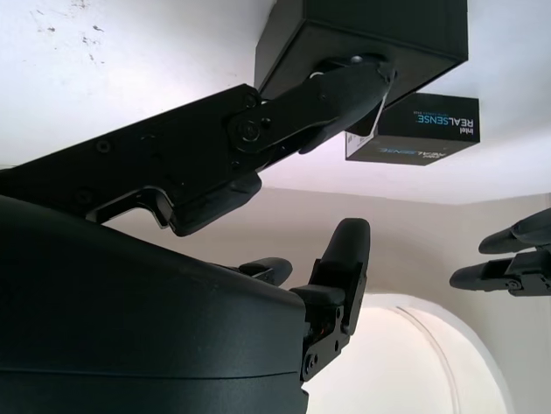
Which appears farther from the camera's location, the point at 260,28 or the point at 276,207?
the point at 276,207

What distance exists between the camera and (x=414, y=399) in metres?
1.085

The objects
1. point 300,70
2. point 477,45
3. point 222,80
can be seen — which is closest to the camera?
point 300,70

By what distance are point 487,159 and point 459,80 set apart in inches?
10.27

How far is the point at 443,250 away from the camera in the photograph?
1.173 metres

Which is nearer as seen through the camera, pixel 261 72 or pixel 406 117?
pixel 261 72

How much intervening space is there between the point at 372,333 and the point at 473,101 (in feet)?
3.025

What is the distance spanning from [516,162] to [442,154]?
0.781 ft

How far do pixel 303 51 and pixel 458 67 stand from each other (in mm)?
145

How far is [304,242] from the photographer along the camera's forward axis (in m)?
1.052

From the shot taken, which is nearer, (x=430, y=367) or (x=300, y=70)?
(x=300, y=70)

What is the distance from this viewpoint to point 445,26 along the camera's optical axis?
0.526 ft

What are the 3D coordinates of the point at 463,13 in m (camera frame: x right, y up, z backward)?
(0.091, 0.094, -0.164)

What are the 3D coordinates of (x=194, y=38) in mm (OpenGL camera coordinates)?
(-52, 109, -223)

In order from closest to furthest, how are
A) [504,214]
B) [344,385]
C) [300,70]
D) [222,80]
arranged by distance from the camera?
[300,70], [222,80], [344,385], [504,214]

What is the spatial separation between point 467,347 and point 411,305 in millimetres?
221

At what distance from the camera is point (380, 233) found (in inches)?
44.67

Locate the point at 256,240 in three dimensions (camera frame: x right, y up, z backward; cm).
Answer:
(-5.4, -9.6, -99.6)

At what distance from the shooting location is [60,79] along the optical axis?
286 mm

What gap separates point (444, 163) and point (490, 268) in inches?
10.02

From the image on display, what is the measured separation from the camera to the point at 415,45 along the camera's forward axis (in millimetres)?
155

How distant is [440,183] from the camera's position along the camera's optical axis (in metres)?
0.654

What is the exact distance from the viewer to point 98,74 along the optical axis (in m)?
0.277
